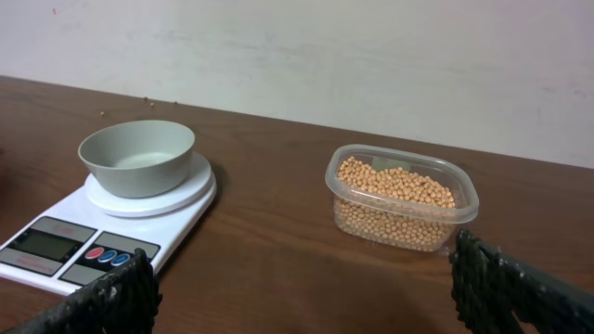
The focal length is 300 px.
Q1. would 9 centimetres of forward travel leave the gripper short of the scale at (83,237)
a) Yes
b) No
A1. a) Yes

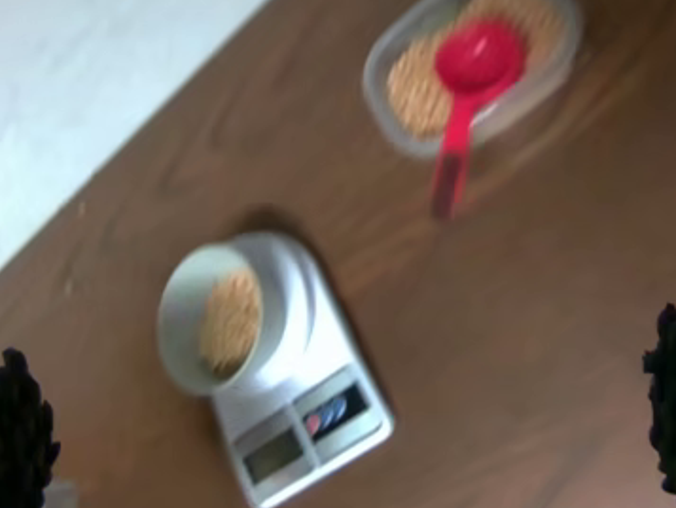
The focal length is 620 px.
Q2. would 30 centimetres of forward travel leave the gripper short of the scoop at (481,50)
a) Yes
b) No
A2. a) Yes

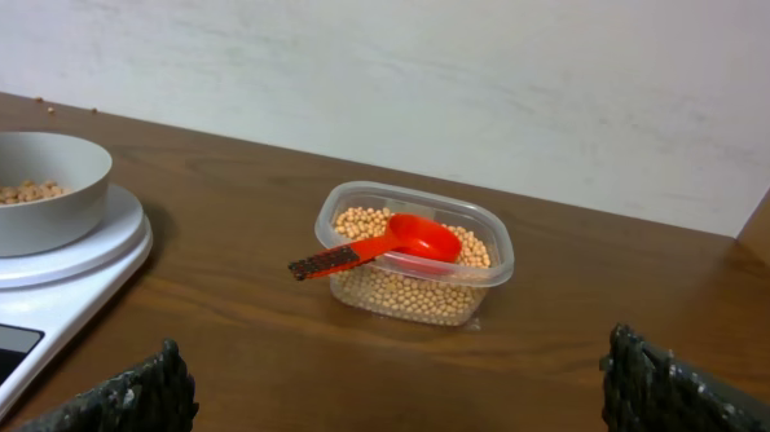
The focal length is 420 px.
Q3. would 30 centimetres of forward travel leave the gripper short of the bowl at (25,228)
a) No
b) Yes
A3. a) No

